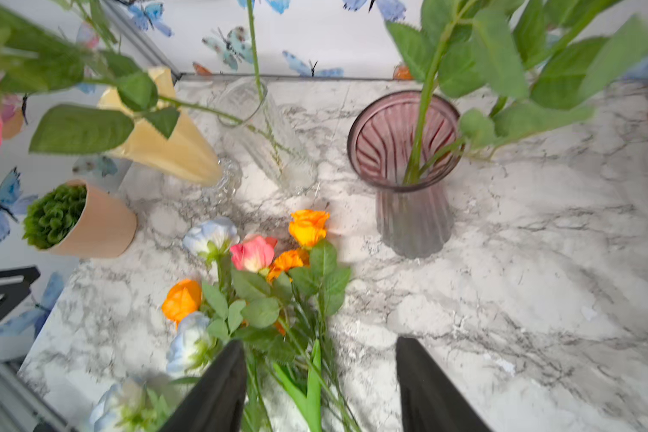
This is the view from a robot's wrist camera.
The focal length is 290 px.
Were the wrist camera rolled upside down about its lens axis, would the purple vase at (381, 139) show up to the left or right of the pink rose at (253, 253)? left
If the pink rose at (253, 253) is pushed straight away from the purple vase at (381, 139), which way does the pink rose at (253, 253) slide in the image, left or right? left
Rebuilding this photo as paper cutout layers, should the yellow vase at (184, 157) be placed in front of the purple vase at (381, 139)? no
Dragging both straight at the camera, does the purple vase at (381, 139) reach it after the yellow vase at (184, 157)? no
